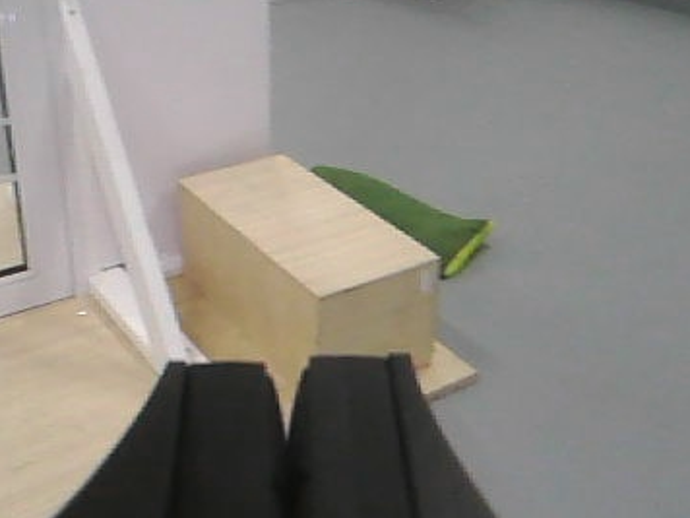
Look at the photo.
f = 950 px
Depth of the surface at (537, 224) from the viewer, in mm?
2151 mm
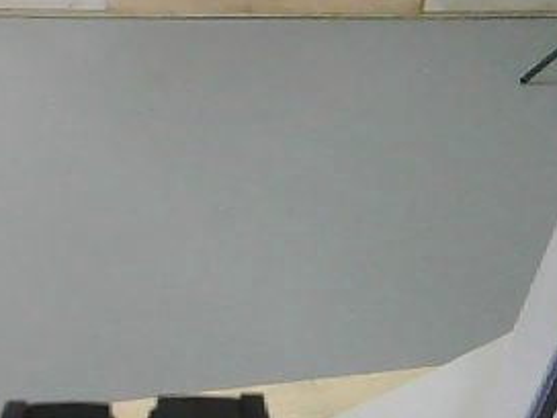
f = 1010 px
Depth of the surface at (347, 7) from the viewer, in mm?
3266 mm
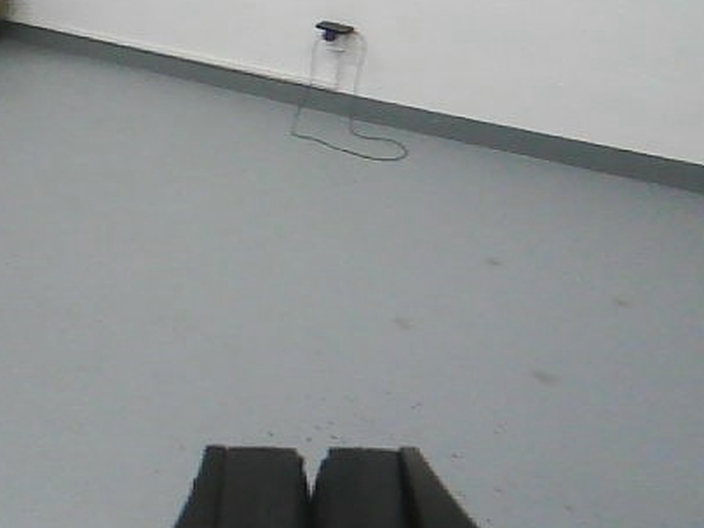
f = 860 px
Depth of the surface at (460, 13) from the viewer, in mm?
3199 mm
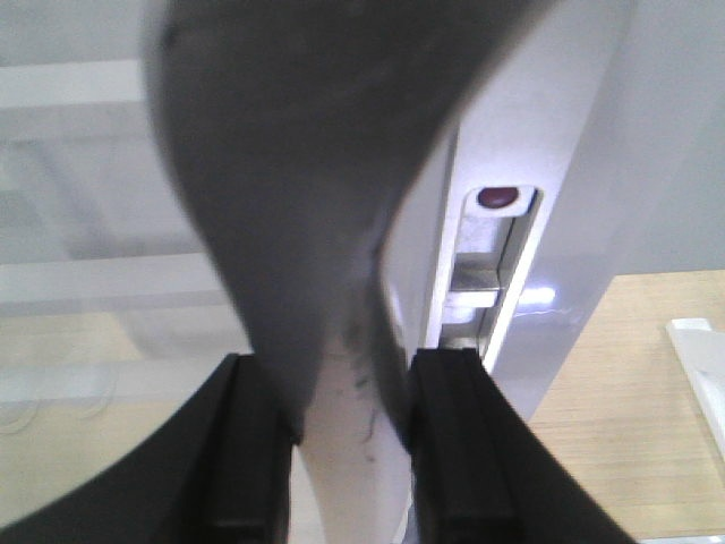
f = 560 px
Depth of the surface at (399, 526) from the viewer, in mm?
174 mm
